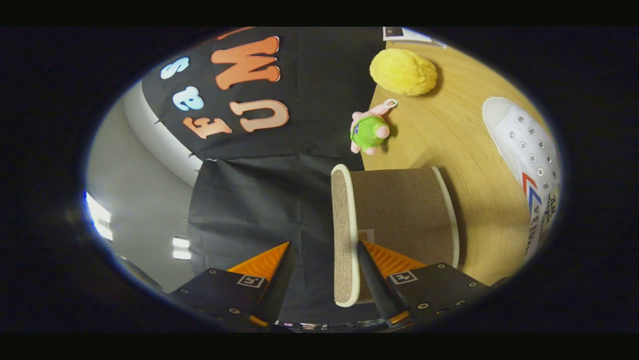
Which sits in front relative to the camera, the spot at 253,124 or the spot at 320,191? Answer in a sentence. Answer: Of the spot at 253,124 and the spot at 320,191, the camera is closer to the spot at 253,124.
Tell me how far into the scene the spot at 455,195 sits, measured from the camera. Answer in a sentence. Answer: The spot at 455,195 appears at a camera distance of 0.181 m.
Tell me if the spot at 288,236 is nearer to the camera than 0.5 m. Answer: no
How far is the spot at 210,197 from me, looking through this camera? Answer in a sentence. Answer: From where the picture was taken, the spot at 210,197 is about 1.002 m away.
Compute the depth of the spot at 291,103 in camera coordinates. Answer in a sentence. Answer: The distance between the lens and the spot at 291,103 is 0.699 m.
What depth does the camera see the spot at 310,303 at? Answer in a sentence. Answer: From the viewpoint of this photo, the spot at 310,303 is 0.779 m away.
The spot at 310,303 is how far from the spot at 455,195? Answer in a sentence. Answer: As the crow flies, the spot at 455,195 to the spot at 310,303 is 1.061 m.
